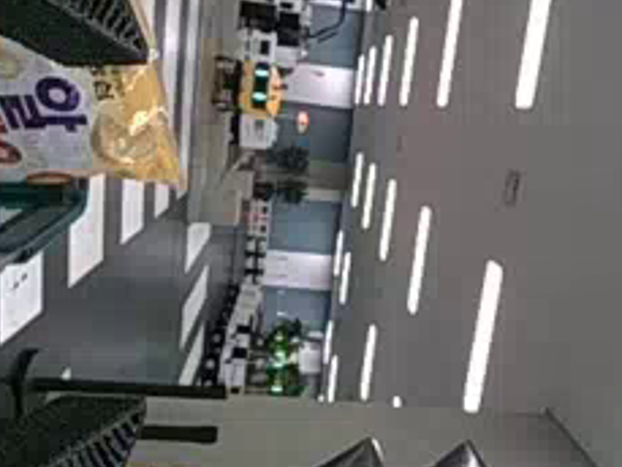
The spot at pixel x=574, y=408 has a depth from the camera of 3.01 m.
From the lens, the spot at pixel x=536, y=80 is about 3.89 m away.
From the viewpoint of this photo, the spot at pixel x=433, y=316 is 5.88 m away.
The distance from the camera to the spot at pixel x=164, y=223 is 5.41 m.
The 3D distance between the spot at pixel x=574, y=408 and the spot at pixel x=69, y=310 comes to 2.72 m.
From the lens, the spot at pixel x=120, y=90 is about 0.41 m away.
